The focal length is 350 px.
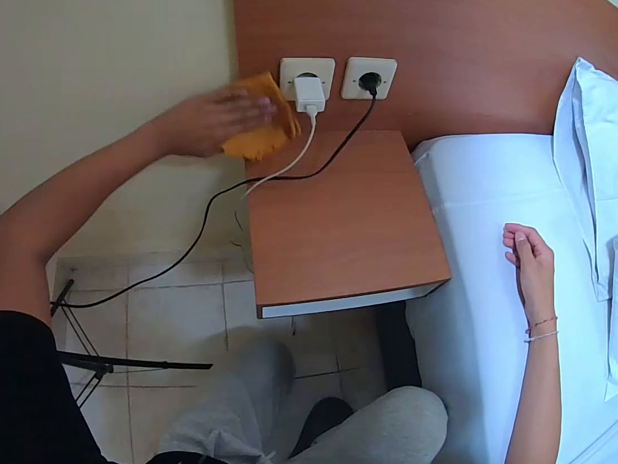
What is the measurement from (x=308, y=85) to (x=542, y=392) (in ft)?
1.859

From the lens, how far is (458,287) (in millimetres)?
484

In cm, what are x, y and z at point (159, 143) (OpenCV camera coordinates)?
(-21.1, -12.5, 44.5)

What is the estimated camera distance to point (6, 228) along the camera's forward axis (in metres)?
0.248

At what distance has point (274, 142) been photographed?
22.02 inches

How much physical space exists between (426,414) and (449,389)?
6.4 centimetres

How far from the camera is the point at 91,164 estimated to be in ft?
1.203

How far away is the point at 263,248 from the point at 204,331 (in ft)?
1.815

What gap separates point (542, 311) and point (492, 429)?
183 millimetres

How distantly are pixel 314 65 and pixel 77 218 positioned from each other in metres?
0.381

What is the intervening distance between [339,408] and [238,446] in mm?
391

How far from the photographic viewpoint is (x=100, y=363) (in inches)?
28.31

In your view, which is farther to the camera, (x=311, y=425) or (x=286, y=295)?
(x=311, y=425)

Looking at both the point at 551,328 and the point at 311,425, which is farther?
the point at 311,425

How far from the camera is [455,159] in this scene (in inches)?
22.85

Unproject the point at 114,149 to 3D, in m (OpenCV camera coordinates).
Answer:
(-0.257, -0.109, 0.397)

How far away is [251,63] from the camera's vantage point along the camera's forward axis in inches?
16.89

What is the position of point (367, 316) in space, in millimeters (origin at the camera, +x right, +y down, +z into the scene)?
(150, 213, 849)

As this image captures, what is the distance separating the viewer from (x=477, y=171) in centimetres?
57.7

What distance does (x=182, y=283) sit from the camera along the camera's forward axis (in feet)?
3.133
